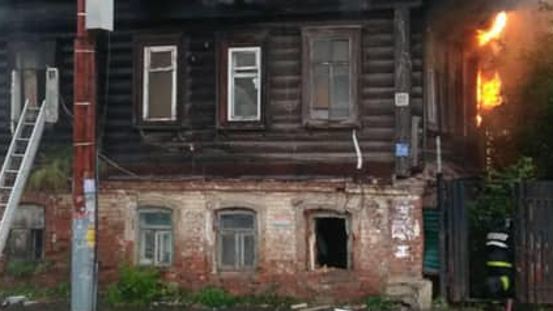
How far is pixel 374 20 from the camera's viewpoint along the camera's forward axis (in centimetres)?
1435

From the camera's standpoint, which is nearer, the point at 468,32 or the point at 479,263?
the point at 479,263

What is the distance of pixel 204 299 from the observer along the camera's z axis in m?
14.2

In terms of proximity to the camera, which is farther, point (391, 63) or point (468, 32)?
point (468, 32)

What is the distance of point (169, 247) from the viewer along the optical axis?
49.0 feet

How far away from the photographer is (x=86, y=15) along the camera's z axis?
12502 millimetres

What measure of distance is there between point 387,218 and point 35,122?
18.7 ft

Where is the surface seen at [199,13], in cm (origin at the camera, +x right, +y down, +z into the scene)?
(-117, -216, 1481)

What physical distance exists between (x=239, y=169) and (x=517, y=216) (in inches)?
159

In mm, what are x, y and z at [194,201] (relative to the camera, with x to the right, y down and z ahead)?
(-1234, 692, 14685)

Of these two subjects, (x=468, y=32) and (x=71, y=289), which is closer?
(x=71, y=289)

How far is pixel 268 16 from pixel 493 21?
4.41m

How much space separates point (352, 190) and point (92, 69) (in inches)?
159

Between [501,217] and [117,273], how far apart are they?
574cm

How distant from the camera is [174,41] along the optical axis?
15.2 meters

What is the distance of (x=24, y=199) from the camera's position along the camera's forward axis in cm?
1541

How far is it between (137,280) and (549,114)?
7.96 metres

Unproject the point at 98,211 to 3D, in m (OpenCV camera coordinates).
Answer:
(-2.75, 0.86, 15.10)

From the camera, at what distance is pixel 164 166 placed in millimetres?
15063

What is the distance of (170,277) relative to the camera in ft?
48.1

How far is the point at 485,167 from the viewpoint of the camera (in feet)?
59.4
